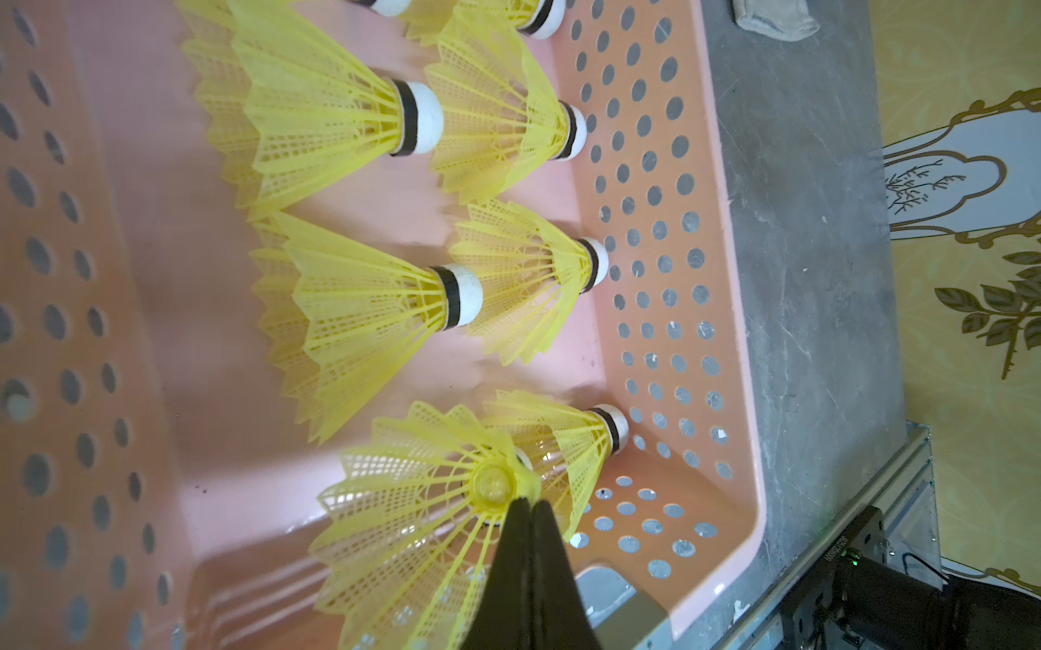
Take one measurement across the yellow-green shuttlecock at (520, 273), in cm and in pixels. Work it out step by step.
Real size ≈ 6.5 cm
Edge pixels: (485, 350), (545, 219)
Size in pixels = √((545 - 485)² + (350 - 219)²) = 144 px
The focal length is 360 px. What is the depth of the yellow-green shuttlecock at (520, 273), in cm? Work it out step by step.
Depth = focal length × real size / size in pixels = 360 × 6.5 / 144 = 16.2 cm
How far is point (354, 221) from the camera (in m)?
0.149
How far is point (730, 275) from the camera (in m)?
0.147
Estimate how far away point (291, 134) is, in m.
0.102
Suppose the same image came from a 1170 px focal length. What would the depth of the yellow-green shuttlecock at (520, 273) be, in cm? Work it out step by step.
Depth = focal length × real size / size in pixels = 1170 × 6.5 / 144 = 52.8 cm
